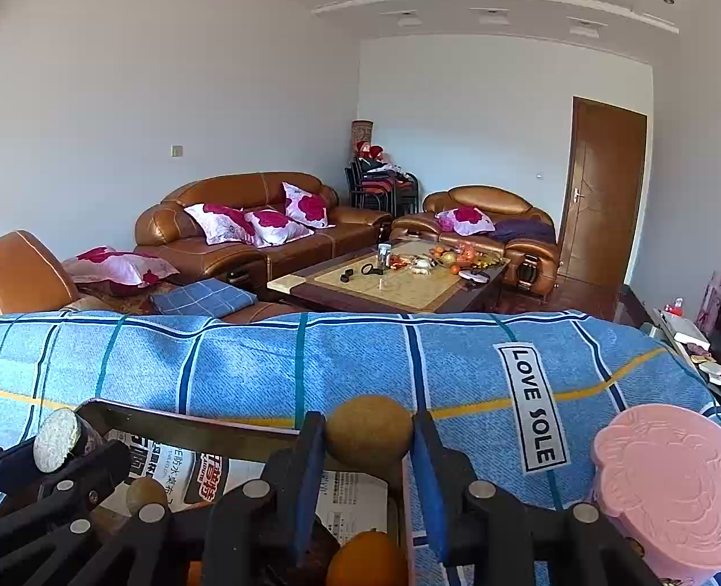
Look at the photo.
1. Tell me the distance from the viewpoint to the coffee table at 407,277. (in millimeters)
1581
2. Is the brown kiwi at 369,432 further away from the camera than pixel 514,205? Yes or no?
No.
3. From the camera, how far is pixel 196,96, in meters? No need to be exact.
2.25
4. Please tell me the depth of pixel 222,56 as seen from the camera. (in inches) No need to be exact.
91
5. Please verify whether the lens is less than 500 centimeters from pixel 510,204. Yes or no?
Yes.
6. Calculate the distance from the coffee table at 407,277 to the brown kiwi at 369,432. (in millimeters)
1498
